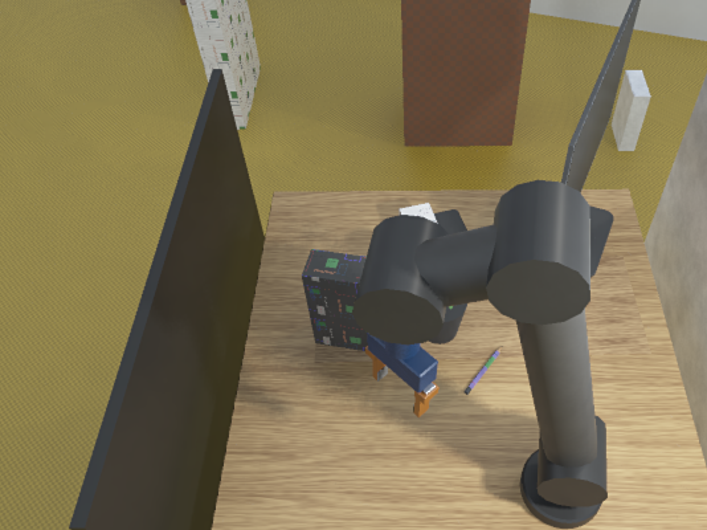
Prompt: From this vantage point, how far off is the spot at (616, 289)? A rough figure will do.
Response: 148 cm

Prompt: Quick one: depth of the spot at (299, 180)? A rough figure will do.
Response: 296 cm

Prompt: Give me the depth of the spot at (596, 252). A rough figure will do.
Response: 153 cm

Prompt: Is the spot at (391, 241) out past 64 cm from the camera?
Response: Yes

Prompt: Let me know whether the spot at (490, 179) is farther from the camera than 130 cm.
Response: Yes

